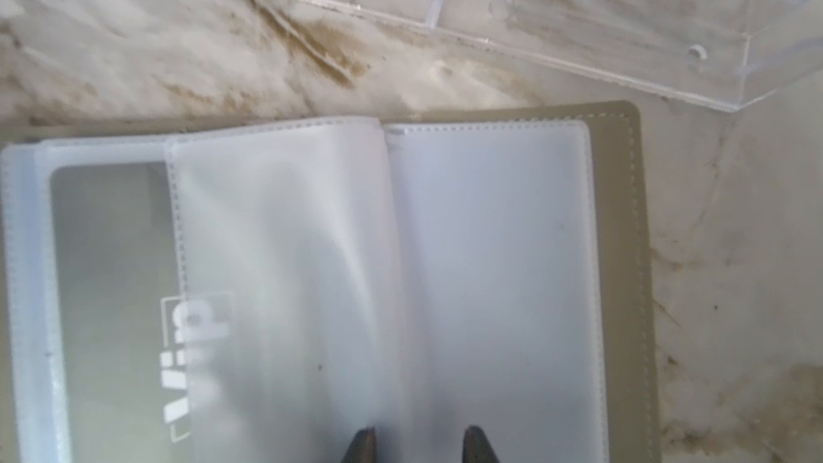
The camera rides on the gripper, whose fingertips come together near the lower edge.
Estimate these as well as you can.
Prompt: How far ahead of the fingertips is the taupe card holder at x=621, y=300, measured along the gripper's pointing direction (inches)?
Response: About 1.3 inches.

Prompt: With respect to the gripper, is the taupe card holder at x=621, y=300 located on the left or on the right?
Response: Right.

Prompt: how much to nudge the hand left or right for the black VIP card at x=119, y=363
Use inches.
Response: Left: 2.8 inches.

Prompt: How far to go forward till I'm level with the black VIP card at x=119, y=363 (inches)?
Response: About 0.3 inches.

